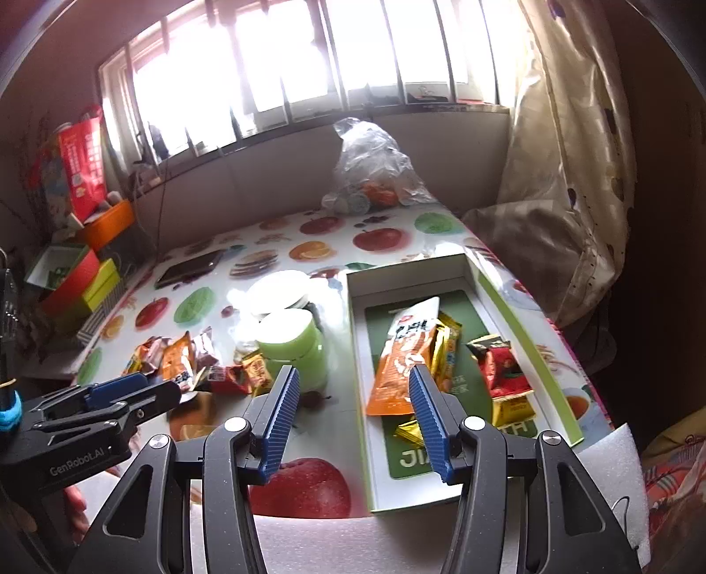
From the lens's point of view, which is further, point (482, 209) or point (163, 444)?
point (482, 209)

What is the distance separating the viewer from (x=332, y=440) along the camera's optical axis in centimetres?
19.6

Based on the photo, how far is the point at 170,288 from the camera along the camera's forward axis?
1.521ft

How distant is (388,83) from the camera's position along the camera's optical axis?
1.759 ft

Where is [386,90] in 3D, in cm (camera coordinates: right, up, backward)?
(9.1, 54.1, -54.2)

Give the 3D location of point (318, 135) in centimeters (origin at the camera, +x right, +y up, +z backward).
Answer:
(-7.8, 39.6, -56.1)

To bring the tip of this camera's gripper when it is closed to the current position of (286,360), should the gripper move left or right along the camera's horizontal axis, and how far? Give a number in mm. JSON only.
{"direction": "left", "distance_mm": 52}

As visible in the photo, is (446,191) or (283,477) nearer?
(283,477)

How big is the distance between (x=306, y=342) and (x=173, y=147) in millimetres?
750

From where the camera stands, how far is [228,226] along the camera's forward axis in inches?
26.10

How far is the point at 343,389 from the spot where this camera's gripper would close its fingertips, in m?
0.112

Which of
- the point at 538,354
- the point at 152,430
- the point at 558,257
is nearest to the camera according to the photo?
the point at 538,354

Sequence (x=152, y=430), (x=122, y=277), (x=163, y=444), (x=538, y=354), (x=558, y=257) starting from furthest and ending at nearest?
(x=122, y=277), (x=558, y=257), (x=152, y=430), (x=538, y=354), (x=163, y=444)

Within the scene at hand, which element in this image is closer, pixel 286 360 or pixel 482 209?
pixel 286 360

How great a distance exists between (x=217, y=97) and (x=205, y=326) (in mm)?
600

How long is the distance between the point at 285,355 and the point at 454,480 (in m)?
0.164

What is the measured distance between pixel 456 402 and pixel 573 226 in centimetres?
60.2

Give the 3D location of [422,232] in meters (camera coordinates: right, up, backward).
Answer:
(0.118, 0.115, -0.433)

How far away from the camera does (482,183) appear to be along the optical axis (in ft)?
2.063

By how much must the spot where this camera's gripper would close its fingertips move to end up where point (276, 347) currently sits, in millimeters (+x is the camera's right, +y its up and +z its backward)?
(-59, 1, -73)

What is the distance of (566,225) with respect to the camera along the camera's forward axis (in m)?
0.443

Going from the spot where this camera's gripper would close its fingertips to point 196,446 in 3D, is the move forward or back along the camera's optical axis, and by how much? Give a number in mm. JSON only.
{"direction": "back", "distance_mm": 62}

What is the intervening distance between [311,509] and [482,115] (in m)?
0.821

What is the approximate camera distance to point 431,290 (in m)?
0.309

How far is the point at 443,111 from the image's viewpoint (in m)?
0.530

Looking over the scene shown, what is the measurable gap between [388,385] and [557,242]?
0.533 m

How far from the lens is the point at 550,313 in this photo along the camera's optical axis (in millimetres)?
474
